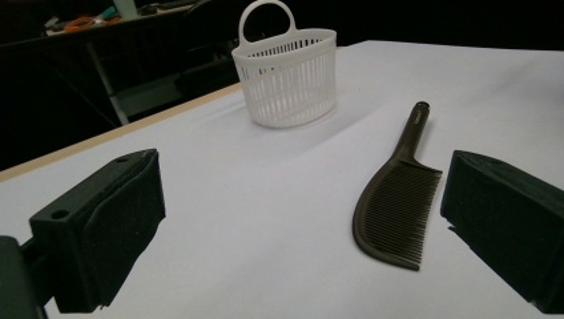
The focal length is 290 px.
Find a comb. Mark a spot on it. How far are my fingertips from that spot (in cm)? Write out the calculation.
Where the fingertips would meet: at (307, 164), depth ~ 11.2 cm
Comb: at (398, 202), depth ~ 22.4 cm
Forward = object depth - fingertip depth = 22.4 - 11.2 = 11.2 cm
Right of the fingertips ~ 8.0 cm
Down from the fingertips ~ 3.1 cm
Total distance = sqrt(forward**2 + right**2 + down**2) = sqrt(11.2**2 + 8.0**2 + 3.1**2) = 14.1 cm
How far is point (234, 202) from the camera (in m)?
0.259
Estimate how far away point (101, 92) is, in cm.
149.7
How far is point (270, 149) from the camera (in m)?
0.331
